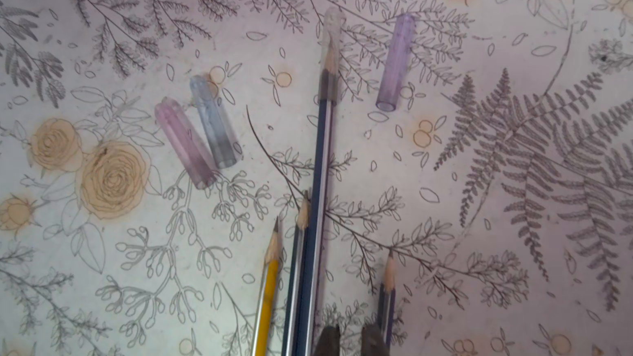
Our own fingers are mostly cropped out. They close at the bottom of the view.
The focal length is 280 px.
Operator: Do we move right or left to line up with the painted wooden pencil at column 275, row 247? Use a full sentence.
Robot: For the painted wooden pencil at column 275, row 247, it's left.
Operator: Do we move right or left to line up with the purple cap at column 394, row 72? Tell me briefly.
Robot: For the purple cap at column 394, row 72, it's right.
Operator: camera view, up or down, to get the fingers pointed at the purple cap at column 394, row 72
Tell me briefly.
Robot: Move up in the image.
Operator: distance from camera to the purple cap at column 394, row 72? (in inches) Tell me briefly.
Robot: That's 5.3 inches.
